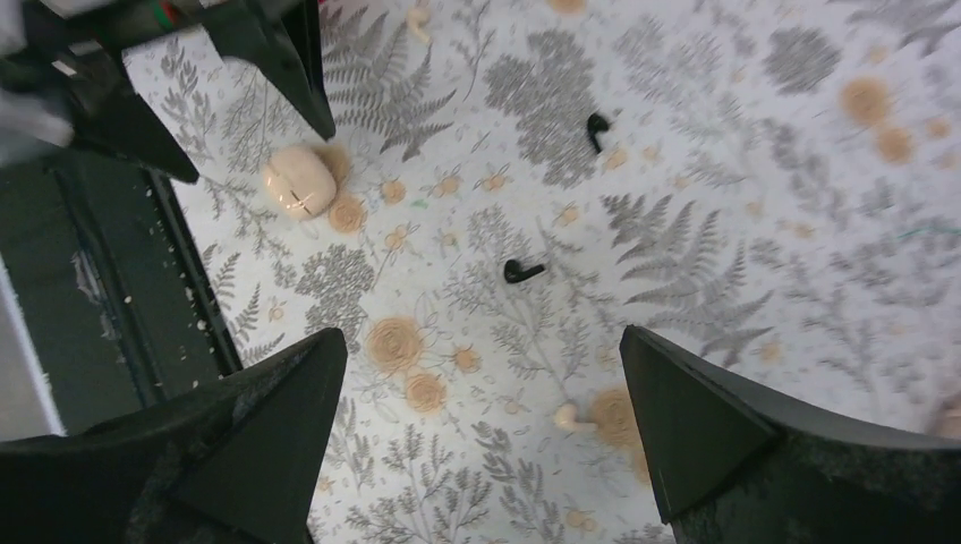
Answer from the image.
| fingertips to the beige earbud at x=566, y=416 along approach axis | 6.5 cm |
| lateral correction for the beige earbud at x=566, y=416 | Right |
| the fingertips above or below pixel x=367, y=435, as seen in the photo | Above |
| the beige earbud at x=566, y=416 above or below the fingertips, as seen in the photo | Below |
